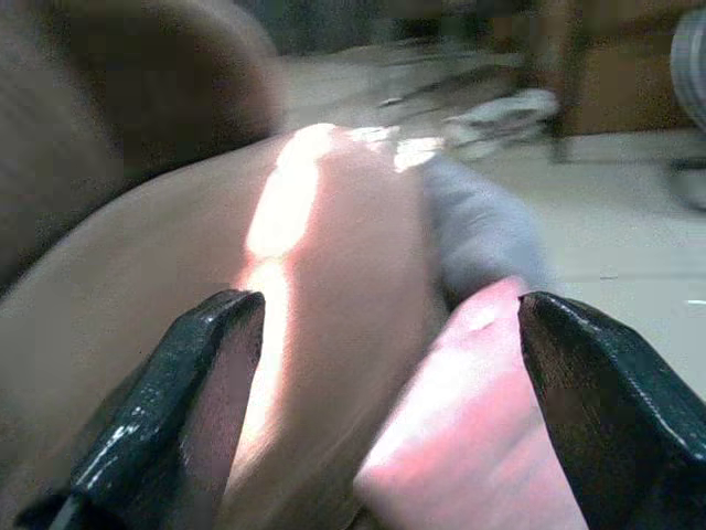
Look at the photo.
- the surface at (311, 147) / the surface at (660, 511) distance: 0.694m
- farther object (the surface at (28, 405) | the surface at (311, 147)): the surface at (311, 147)
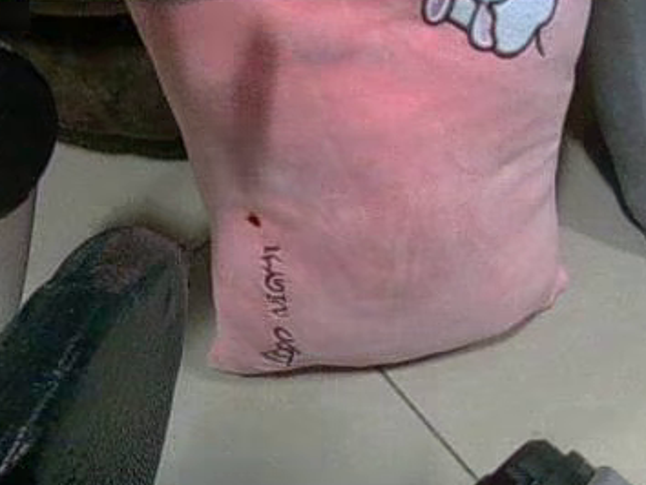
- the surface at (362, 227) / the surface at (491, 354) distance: 0.200m
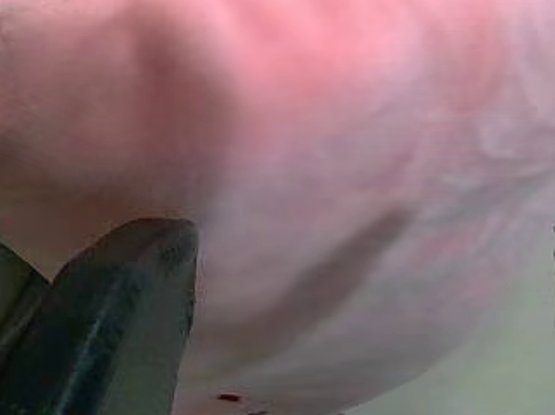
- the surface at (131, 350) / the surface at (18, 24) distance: 0.058m
